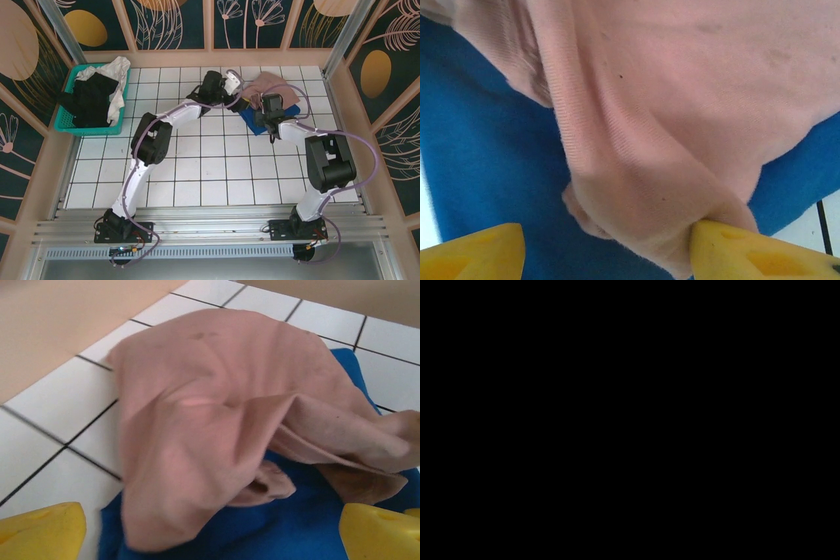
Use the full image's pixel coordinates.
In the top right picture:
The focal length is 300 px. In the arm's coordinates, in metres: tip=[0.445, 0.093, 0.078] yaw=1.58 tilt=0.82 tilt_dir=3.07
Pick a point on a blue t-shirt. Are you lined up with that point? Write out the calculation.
Blue t-shirt: pixel (472, 133)
Spot straight below the gripper: (606, 237)
Gap right in the picture ≈ -0.059 m
Gap up in the picture ≈ 0.047 m
Picture right, in the arm's axes = (cos(yaw), sin(yaw)) = (cos(1.58), sin(1.58)) = (-0.009, 1.000)
Picture up, in the arm's axes = (-sin(yaw), cos(yaw)) = (-1.000, -0.009)
Move = gap right × picture right + gap up × picture up = -0.059 × (-0.009, 1.000) + 0.047 × (-1.000, -0.009) = (-0.046, -0.059) m
Goal = tip + move = (0.445, 0.093) + (-0.046, -0.059) = (0.399, 0.034) m
Distance to move = √((-0.046)² + (-0.059)²) = 0.075 m
Lined up (within 0.02 m)? 0.075 ≥ 0.02, so no
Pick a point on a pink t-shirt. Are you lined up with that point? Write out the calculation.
Pink t-shirt: pixel (675, 58)
Spot straight below the gripper: (606, 237)
Gap right in the picture ≈ 0.033 m
Gap up in the picture ≈ 0.074 m
Picture right, in the arm's axes = (cos(yaw), sin(yaw)) = (cos(1.58), sin(1.58)) = (-0.009, 1.000)
Picture up, in the arm's axes = (-sin(yaw), cos(yaw)) = (-1.000, -0.009)
Move = gap right × picture right + gap up × picture up = 0.033 × (-0.009, 1.000) + 0.074 × (-1.000, -0.009) = (-0.074, 0.032) m
Goal = tip + move = (0.445, 0.093) + (-0.074, 0.032) = (0.371, 0.125) m
Distance to move = √((-0.074)² + 0.032²) = 0.081 m
Lined up (within 0.02 m)? 0.081 ≥ 0.02, so no
